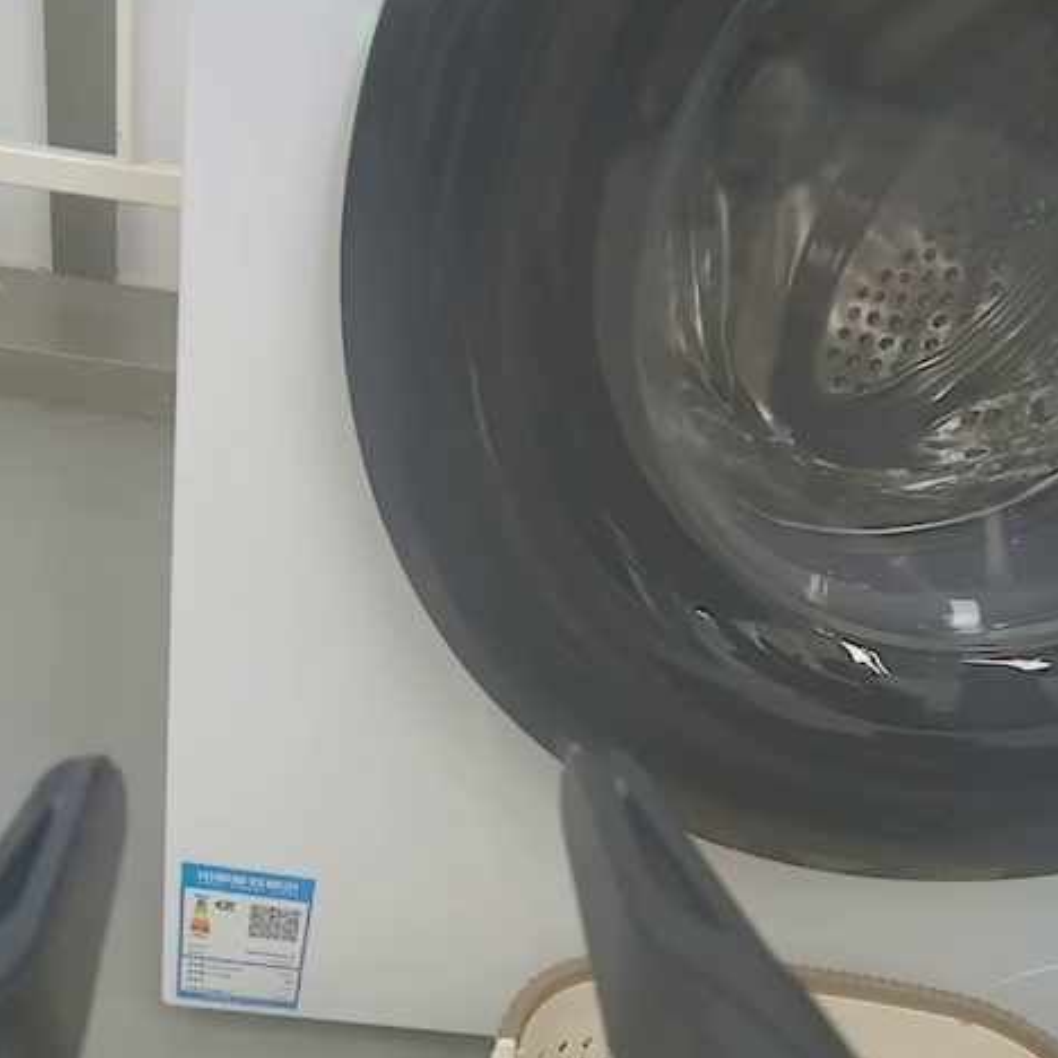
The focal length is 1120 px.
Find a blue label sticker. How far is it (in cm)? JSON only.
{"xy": [240, 907], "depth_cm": 53.1}
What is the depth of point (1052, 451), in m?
0.452
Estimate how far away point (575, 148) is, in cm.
33.7
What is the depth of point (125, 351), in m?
1.107
